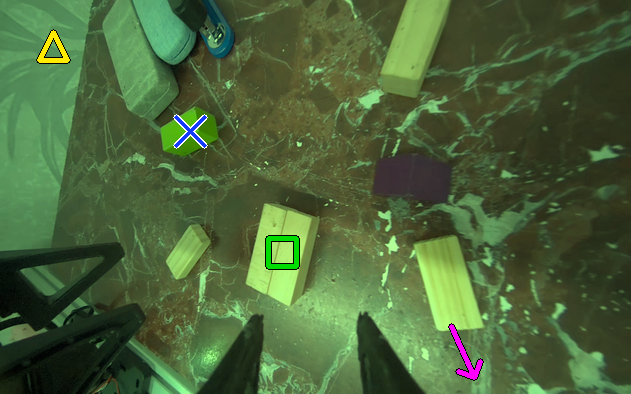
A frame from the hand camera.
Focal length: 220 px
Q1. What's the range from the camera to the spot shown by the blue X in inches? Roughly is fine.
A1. 10in

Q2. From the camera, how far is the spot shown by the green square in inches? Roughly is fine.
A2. 8in

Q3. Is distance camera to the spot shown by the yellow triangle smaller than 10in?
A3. Nope

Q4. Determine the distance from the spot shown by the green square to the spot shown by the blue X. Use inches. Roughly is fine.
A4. 7in

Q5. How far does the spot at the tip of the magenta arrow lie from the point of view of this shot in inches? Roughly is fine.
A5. 6in

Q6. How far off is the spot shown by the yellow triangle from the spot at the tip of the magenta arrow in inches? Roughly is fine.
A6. 31in

